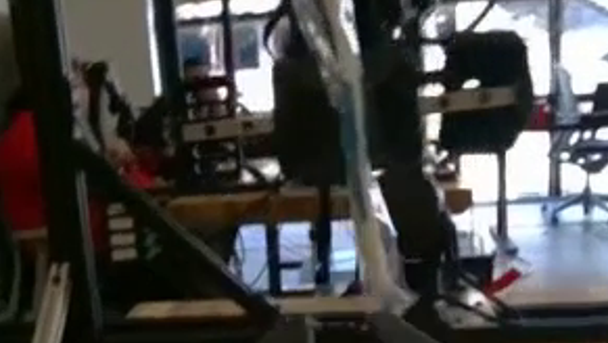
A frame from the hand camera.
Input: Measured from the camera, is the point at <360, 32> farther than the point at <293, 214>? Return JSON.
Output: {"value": false}
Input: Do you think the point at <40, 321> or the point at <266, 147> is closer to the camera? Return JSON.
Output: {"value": "point at <266, 147>"}
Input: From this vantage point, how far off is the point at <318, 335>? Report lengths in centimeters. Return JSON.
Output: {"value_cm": 68.6}
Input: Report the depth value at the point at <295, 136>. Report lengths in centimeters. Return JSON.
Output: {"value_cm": 33.6}
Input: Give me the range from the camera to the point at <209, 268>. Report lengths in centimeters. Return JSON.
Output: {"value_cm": 68.9}
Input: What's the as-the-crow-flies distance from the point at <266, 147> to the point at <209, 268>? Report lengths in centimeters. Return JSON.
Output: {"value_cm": 35.2}
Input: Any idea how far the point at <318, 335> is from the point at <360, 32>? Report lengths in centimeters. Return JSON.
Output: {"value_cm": 39.8}
